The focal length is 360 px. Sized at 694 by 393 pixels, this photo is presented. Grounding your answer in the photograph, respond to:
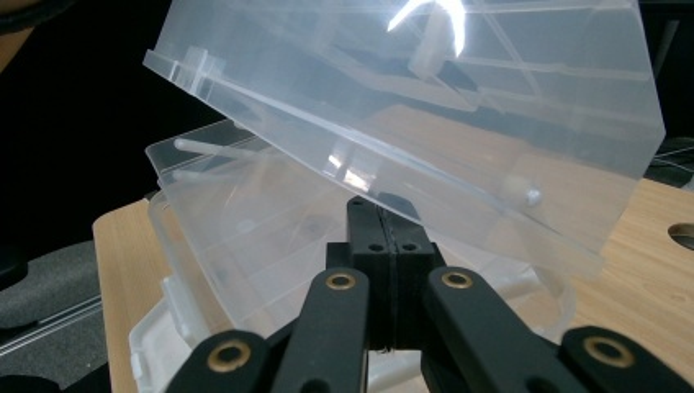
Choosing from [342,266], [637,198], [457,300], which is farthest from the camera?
[637,198]

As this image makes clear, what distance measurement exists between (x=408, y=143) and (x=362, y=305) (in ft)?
0.218

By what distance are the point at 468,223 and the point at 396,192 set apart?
0.021 metres

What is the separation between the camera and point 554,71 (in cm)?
11.5

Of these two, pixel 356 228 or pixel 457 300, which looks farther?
pixel 356 228

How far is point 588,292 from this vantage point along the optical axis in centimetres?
31.4

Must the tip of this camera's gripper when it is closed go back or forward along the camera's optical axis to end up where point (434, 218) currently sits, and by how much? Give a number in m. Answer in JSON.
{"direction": "back", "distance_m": 0.018}

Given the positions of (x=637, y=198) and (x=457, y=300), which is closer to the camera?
(x=457, y=300)

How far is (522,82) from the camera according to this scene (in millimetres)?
114

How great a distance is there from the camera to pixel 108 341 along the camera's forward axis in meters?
0.329

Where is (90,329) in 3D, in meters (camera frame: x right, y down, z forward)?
(-0.870, 0.455, 1.201)

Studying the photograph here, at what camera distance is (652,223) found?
0.375 m

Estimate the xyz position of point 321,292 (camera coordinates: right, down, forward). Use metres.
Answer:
(-0.005, 0.018, 0.067)

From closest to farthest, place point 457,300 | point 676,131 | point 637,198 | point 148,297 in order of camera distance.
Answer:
point 457,300 < point 148,297 < point 637,198 < point 676,131

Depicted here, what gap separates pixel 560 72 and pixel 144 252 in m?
0.466

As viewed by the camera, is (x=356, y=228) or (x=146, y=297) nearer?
(x=356, y=228)

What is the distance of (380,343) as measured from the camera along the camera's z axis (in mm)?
82

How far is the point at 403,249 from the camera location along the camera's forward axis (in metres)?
0.081

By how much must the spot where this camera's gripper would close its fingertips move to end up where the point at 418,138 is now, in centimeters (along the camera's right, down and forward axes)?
(1.4, -2.5, 0.3)

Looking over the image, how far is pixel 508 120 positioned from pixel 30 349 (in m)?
1.602

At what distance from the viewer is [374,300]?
8.0cm

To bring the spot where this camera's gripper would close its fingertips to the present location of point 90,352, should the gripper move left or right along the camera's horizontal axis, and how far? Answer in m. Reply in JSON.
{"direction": "left", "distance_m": 0.823}

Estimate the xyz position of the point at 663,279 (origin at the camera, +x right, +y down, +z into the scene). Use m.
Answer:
(0.283, 0.074, 0.316)

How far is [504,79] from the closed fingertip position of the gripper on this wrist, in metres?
0.060

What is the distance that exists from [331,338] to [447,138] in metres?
0.080

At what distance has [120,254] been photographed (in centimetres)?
43.8
